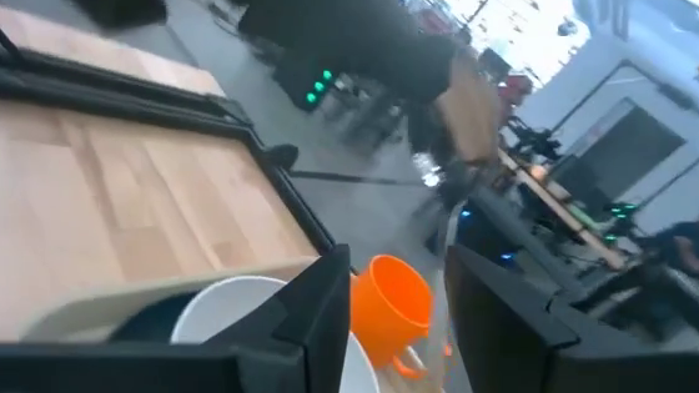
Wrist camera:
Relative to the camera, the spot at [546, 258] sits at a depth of 2551 mm.
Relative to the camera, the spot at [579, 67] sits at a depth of 3718 mm.
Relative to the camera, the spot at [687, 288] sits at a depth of 2340 mm.
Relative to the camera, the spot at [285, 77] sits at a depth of 3252 mm.
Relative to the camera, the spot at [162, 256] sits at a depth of 358 mm.
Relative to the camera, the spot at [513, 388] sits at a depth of 70 mm.
